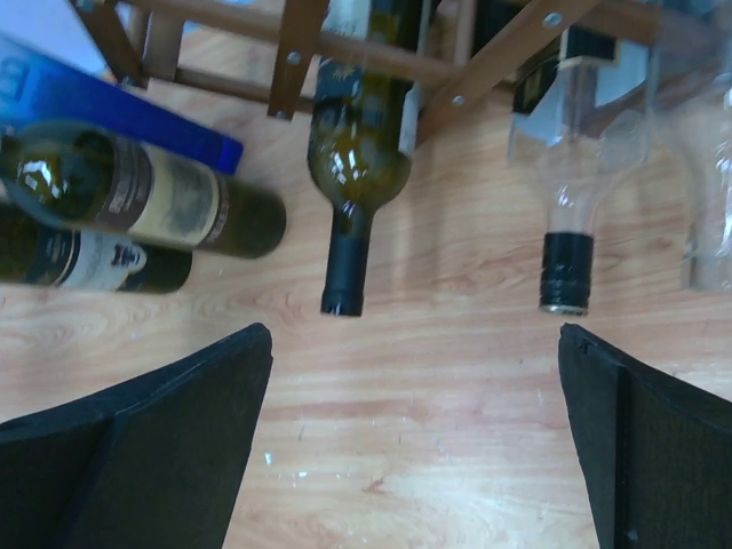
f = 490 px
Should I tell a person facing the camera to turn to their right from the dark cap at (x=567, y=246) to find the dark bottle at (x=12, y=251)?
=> Yes.
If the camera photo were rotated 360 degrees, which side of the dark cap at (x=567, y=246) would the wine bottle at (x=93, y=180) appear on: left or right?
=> Left.
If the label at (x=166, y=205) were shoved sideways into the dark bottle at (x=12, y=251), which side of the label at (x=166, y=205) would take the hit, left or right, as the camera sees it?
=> Left.
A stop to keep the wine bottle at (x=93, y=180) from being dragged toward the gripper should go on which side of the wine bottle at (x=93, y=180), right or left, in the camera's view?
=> Right.
